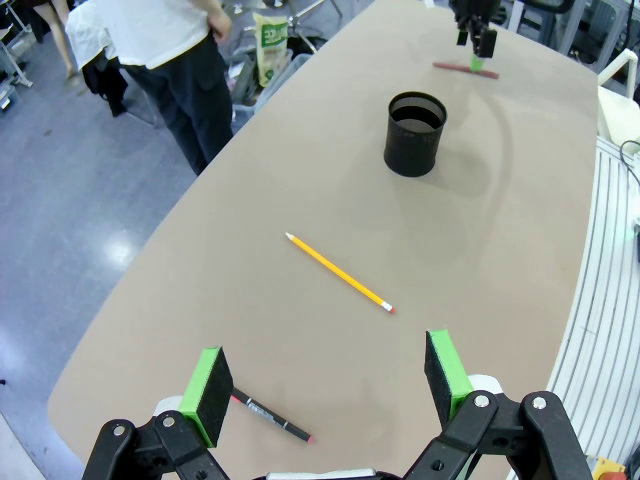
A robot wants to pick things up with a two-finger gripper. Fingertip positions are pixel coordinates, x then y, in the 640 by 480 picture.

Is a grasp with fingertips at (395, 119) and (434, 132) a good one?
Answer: No

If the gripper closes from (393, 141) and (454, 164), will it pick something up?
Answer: No

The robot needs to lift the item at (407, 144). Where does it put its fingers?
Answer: [[385, 118], [446, 130]]

